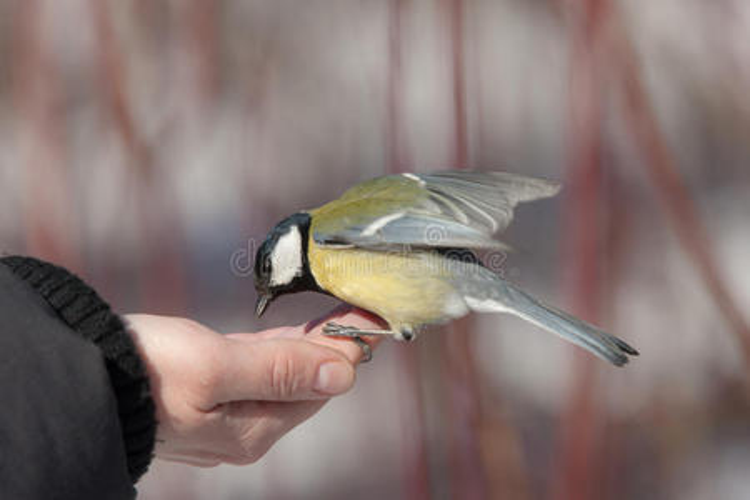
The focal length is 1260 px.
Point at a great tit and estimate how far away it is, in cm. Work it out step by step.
Pixel: (415, 255)
Edges: (265, 239), (635, 352)
Span in pixels = √((635 − 265)² + (352 − 239)²) = 387 px
Physical span ≈ 12.7 cm
Depth = focal length × physical span ÷ span in pixels = 1260 × 12.7 ÷ 387 = 41.3 cm
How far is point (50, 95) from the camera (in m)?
0.54
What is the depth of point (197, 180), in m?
0.55
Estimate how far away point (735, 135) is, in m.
0.49
